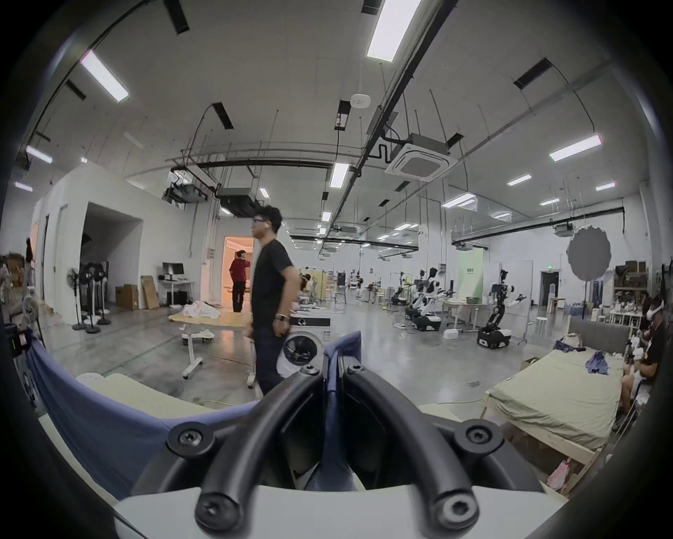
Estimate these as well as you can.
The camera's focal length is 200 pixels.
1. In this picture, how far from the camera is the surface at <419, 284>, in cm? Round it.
573 centimetres
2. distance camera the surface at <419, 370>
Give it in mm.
2475 millimetres
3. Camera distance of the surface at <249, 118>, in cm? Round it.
413 centimetres
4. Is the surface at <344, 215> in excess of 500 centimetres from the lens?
Yep
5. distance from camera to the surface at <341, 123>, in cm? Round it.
455 centimetres
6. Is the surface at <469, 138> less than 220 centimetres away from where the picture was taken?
Nope
